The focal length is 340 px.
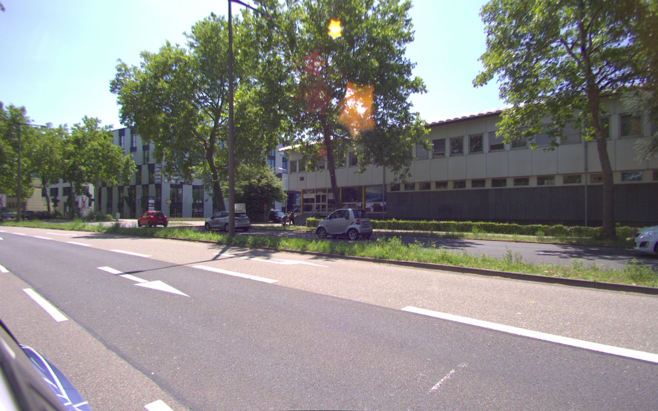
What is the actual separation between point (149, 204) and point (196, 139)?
3166cm

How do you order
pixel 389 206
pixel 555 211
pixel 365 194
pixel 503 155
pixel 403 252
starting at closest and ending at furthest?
pixel 403 252 → pixel 555 211 → pixel 503 155 → pixel 389 206 → pixel 365 194

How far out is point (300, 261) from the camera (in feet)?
32.7

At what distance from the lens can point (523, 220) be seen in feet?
80.9

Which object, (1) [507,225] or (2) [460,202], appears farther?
(2) [460,202]

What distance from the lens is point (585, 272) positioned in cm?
703

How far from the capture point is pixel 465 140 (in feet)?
88.7

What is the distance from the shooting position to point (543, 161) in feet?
77.0

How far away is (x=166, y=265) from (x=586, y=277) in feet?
32.2

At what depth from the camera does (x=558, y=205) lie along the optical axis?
2318 cm

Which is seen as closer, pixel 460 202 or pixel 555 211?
pixel 555 211

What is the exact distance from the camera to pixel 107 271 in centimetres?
864

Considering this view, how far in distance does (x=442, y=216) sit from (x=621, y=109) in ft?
43.1

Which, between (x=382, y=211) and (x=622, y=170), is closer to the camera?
(x=622, y=170)

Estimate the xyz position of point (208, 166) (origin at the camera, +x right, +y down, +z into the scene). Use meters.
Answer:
(-12.33, -3.90, 36.59)

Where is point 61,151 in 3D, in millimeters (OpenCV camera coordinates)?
(-40762, -7946, 53077)

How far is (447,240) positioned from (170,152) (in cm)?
2656

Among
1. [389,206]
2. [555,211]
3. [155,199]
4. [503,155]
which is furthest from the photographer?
[155,199]

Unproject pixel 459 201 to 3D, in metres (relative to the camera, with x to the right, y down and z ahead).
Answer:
(10.95, -0.25, 27.72)

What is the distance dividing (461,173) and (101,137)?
52290mm

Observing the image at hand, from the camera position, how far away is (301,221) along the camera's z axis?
36495 millimetres

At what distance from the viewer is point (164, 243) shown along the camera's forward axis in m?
16.5

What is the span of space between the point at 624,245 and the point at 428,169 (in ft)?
56.2
